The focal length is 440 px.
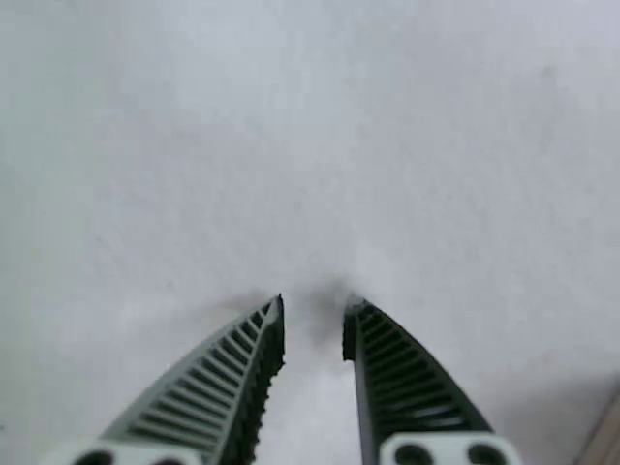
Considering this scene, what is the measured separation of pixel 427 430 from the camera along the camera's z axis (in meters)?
0.080

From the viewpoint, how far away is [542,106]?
117 mm

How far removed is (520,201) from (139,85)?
4.44 inches

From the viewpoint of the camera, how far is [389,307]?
13.3 cm

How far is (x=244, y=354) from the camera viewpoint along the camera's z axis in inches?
4.08

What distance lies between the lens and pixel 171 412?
87 millimetres

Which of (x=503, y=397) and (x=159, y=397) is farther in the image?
(x=503, y=397)

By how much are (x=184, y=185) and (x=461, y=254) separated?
0.084 meters

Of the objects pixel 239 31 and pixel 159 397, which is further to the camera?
pixel 239 31

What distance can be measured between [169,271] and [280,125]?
2.19 inches

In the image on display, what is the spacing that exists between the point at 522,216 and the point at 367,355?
6.2 centimetres

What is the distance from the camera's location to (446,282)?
0.428ft

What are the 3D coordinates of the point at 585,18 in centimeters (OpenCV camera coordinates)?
(7.3, -5.3, 11.2)

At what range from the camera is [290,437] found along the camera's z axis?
0.460 feet

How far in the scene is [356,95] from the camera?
0.402 feet

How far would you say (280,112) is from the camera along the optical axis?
0.410ft

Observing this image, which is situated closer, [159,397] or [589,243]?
[159,397]

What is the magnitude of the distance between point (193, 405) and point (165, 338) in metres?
0.054

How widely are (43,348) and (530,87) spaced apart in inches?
6.38

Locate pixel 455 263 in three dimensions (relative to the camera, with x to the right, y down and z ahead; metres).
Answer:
(0.046, 0.011, 0.129)

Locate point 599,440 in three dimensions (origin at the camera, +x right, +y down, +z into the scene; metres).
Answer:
(0.090, 0.064, 0.132)
